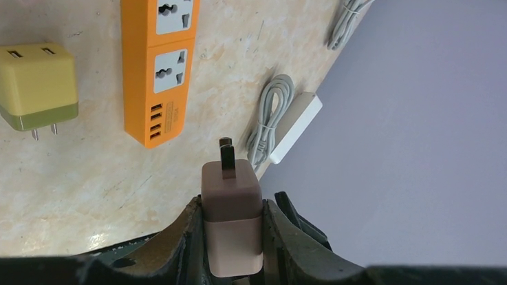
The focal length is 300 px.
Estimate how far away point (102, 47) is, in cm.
21.9
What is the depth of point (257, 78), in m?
0.442
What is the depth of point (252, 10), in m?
0.335
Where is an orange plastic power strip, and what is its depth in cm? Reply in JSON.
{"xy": [157, 13], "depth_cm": 20.3}
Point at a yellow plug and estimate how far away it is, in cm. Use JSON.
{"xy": [31, 68], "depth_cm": 16.5}
